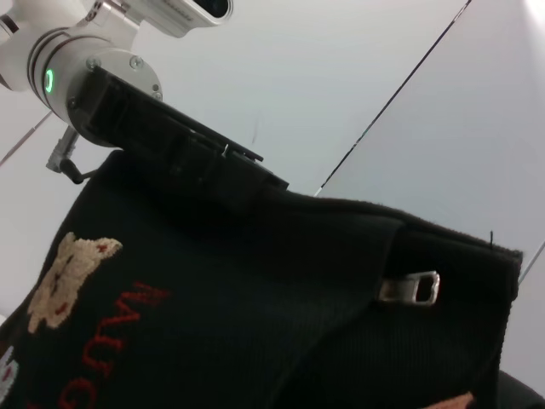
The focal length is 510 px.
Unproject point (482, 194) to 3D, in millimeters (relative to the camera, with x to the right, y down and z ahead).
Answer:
(256, -14, 651)

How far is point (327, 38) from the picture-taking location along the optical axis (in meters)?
0.778

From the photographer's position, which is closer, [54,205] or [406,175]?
[54,205]

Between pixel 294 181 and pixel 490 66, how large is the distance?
0.345 metres

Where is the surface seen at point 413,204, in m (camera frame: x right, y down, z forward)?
(0.184, -0.002, 0.702)

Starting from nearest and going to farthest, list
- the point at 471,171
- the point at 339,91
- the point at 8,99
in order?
1. the point at 8,99
2. the point at 471,171
3. the point at 339,91

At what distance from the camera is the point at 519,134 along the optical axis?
0.680 meters

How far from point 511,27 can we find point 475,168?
286 millimetres

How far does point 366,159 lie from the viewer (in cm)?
81.4

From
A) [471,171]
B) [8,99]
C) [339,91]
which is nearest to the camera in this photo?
[8,99]

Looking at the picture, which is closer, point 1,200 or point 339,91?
point 1,200

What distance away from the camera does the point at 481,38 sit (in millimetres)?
843

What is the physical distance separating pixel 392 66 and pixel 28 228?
0.598m

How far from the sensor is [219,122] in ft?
2.344

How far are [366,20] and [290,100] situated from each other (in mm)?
183

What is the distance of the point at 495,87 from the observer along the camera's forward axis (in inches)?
29.88

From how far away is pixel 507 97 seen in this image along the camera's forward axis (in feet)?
2.407

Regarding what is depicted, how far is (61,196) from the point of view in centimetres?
63.1

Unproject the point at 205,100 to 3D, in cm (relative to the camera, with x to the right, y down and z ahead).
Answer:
(-9.8, -14.2, 69.7)

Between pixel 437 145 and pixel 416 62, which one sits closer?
pixel 437 145

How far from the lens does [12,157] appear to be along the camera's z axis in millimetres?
596

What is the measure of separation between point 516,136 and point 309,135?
28.9cm

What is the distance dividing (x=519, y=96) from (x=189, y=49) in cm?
45.5
